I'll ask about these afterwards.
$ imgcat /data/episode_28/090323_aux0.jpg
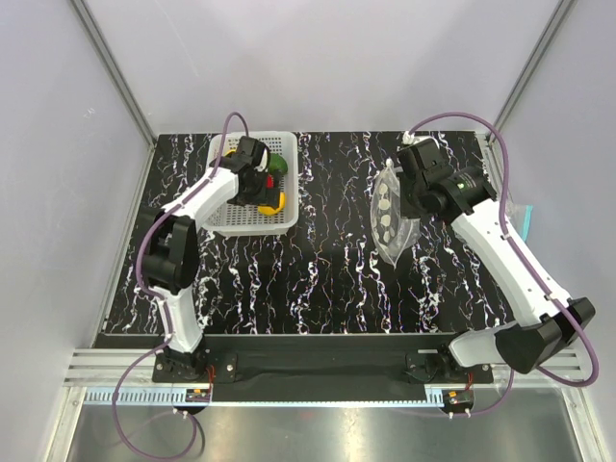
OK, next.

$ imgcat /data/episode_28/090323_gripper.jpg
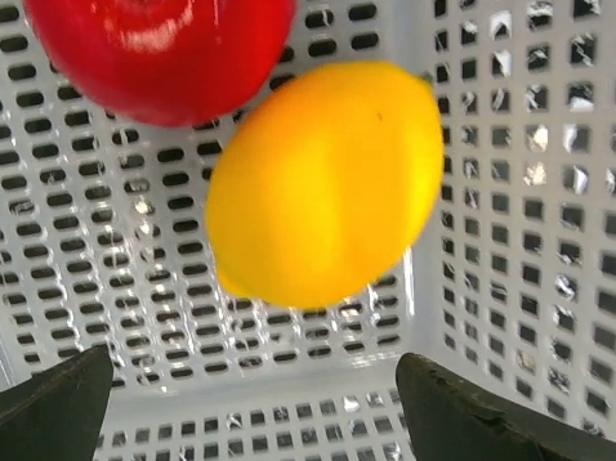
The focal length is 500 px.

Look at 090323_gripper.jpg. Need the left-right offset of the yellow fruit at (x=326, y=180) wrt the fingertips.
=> Right: 2.0 cm.
